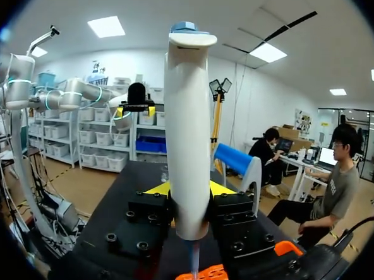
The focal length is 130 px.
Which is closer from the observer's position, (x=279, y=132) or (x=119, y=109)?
(x=119, y=109)

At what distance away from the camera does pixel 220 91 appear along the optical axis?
2.005 m

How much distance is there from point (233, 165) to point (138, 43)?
9.495 feet

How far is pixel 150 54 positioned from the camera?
92.61 inches

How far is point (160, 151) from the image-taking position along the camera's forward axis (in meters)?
2.156

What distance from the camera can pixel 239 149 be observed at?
119.62 inches

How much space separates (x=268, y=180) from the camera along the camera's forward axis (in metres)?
1.700

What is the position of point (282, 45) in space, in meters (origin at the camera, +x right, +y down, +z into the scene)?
(1.657, -1.624, 1.415)

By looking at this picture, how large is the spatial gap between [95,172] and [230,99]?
125.36 inches

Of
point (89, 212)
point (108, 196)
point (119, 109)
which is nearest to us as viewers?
point (119, 109)

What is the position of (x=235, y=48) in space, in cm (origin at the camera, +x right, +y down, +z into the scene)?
(94.3, -178.1, 201.7)

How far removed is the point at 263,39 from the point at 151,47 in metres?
2.243

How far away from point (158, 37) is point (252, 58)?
199.6cm

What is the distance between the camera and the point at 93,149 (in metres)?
2.255

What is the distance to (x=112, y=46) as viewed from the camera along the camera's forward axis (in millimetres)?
2059

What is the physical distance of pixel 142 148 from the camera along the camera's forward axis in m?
2.097

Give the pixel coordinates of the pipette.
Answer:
(189, 131)

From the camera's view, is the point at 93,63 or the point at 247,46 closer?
the point at 247,46
